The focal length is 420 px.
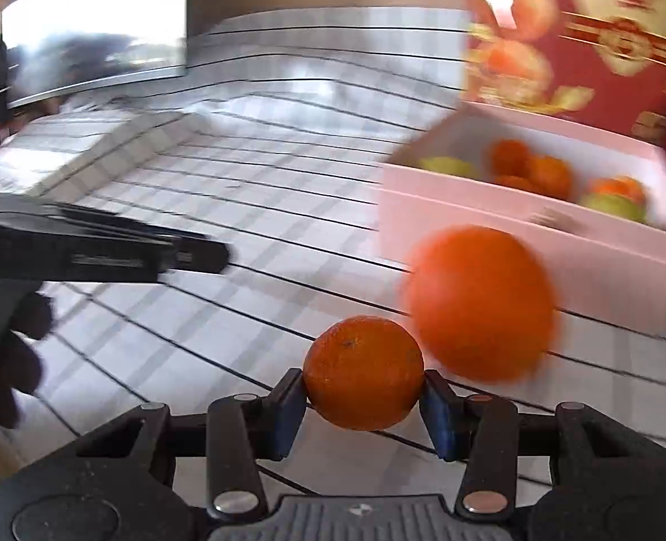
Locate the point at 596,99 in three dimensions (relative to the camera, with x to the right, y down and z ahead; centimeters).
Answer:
(23.5, -15.8, 30.6)

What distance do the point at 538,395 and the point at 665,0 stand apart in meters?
0.350

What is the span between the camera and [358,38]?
0.513m

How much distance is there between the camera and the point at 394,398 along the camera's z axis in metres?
0.120

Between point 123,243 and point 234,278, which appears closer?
point 123,243

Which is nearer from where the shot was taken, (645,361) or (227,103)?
(645,361)

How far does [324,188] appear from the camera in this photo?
0.377 m

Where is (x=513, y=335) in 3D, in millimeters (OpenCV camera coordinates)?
(72, 26, 156)

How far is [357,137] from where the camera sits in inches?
19.37

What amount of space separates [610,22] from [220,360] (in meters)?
0.404

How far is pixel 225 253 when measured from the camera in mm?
228

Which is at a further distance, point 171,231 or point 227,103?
point 227,103

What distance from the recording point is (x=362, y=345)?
123 mm

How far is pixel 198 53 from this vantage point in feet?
1.956

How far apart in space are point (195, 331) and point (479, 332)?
15.5 cm

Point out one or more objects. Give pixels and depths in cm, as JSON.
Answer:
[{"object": "pink box", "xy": [538, 236], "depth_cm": 21.1}]

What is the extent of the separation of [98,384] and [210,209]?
196mm

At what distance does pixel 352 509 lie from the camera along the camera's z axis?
5.3cm
